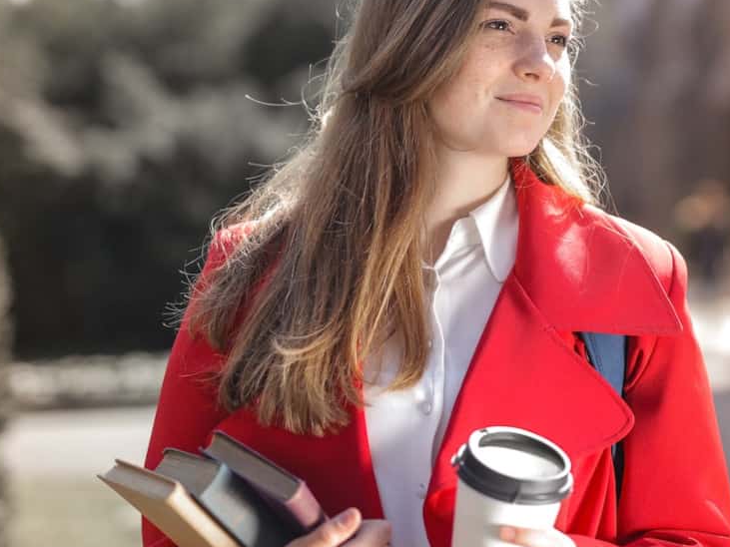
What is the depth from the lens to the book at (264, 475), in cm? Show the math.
Opposite edges: (212, 435), (325, 520)
Physical size parallel to the image plane ≈ 18.2 cm
Size in pixels = √((325 − 212)² + (520 − 435)²) = 141 px
Focal length ≈ 1250 px
Depth = focal length × physical size ÷ size in pixels = 1250 × 18.2 ÷ 141 = 161.3 cm
